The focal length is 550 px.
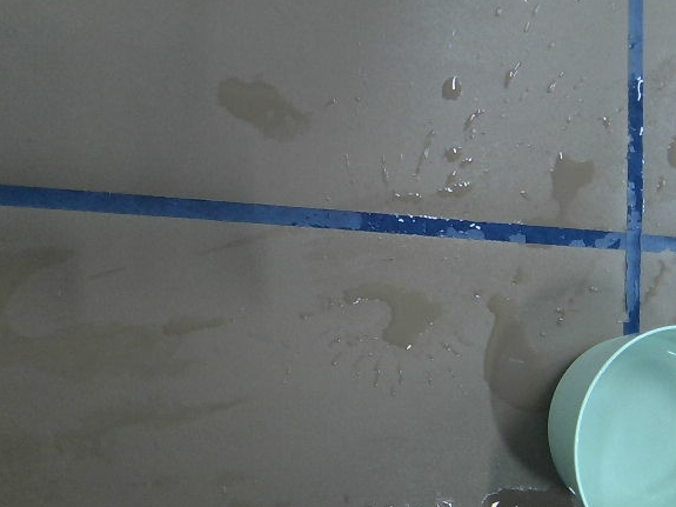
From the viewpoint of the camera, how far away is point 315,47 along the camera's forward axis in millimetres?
288

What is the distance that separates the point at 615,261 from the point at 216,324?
0.741 feet

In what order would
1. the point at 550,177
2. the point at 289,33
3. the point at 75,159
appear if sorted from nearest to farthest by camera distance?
the point at 75,159, the point at 289,33, the point at 550,177

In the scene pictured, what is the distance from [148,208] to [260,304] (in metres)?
0.072

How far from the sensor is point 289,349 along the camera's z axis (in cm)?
27.9

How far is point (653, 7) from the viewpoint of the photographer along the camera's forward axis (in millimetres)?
323

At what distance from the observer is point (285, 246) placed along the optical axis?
28.1 cm

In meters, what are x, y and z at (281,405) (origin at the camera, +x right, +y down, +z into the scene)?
(-0.029, 0.077, 0.277)

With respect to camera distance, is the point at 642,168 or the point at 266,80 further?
the point at 642,168

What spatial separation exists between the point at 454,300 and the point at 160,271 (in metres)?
0.153

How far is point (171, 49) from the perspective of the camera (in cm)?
27.6

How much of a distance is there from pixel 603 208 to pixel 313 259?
17.1cm

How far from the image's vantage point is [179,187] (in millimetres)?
273

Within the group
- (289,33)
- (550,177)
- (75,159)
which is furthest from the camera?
(550,177)

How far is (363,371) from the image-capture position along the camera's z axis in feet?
0.935

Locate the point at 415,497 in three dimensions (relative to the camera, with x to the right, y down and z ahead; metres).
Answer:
(0.041, 0.129, 0.286)

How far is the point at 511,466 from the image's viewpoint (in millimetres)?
296

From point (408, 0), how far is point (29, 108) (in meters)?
0.200

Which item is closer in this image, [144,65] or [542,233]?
[144,65]

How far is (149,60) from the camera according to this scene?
0.898ft

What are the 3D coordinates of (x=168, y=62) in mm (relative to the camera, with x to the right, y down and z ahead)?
(-84, -95, 275)

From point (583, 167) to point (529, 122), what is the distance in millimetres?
41

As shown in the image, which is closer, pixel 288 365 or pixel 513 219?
pixel 288 365
